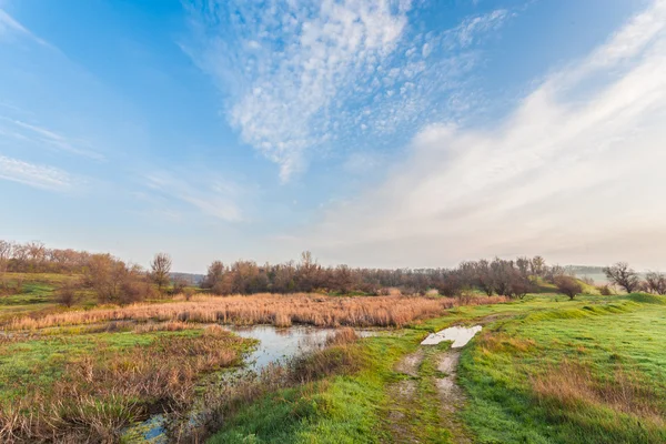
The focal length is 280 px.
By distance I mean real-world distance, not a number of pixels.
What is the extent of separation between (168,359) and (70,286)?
135 ft

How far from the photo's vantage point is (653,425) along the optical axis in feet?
18.9

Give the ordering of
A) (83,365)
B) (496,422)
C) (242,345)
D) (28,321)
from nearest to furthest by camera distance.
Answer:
(496,422) → (83,365) → (242,345) → (28,321)

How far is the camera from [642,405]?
7.31 m

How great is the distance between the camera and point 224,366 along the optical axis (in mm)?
14945

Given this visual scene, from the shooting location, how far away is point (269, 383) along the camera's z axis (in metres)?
11.0

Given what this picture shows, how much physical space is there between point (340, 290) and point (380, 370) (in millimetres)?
58023

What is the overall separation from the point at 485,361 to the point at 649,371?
5.20 meters

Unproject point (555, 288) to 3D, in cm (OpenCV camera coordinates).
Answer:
(5997, 1780, 7456)

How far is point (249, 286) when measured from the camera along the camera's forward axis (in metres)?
72.2

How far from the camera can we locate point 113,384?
10.5m

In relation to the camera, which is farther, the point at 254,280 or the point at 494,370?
the point at 254,280

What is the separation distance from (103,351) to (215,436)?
45.9 ft

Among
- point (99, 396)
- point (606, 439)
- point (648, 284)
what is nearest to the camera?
point (606, 439)

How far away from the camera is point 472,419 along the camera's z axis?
7.60m

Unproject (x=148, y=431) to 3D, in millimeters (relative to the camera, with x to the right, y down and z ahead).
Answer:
(-5557, 6291, 8320)

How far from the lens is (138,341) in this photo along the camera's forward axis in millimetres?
18922

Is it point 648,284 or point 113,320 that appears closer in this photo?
point 113,320

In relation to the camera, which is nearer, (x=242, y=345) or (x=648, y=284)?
(x=242, y=345)

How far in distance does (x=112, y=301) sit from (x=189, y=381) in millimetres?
42715

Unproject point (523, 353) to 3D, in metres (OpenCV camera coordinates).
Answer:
(9.23, 6.38, 13.41)

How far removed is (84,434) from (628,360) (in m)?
18.8

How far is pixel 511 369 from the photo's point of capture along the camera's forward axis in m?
11.2
